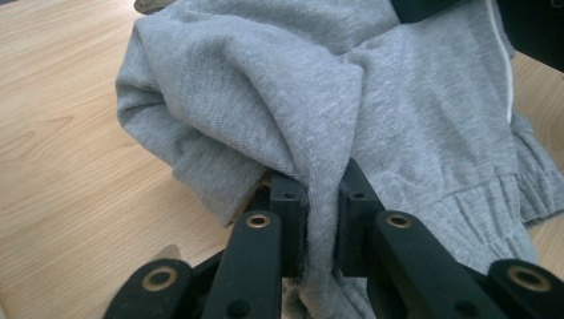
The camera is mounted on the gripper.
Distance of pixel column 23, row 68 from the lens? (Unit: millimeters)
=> It's about 241mm away.
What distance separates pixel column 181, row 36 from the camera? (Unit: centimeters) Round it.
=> Around 10cm.
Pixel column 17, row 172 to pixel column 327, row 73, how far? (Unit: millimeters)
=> Somewhere around 208mm.
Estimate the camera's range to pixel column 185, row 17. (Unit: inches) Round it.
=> 5in from the camera.
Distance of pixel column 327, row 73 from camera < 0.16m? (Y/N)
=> Y
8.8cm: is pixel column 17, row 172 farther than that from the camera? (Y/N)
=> Y
